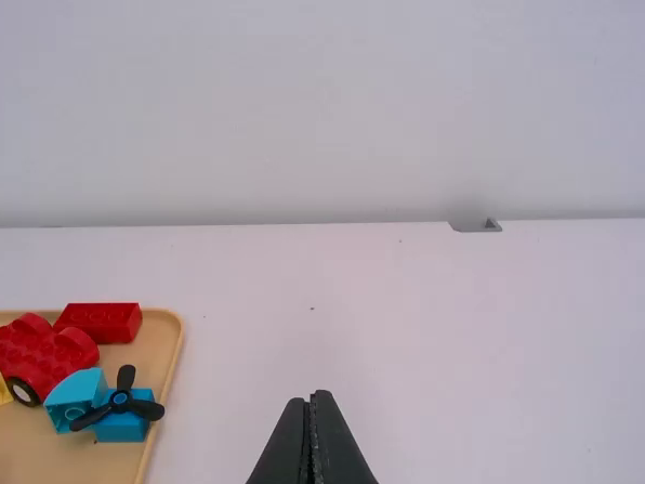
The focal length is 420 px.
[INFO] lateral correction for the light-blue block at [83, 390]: Left
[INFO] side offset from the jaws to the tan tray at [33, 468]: Left 18.1 centimetres
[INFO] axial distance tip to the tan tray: 11.8 centimetres
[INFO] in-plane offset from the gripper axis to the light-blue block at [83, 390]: Left 15.6 centimetres and down 13.4 centimetres
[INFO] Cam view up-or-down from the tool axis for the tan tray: Down
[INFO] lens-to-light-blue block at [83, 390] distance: 29.0 centimetres
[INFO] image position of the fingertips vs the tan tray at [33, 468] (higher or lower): Higher
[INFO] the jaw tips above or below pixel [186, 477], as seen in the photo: Above
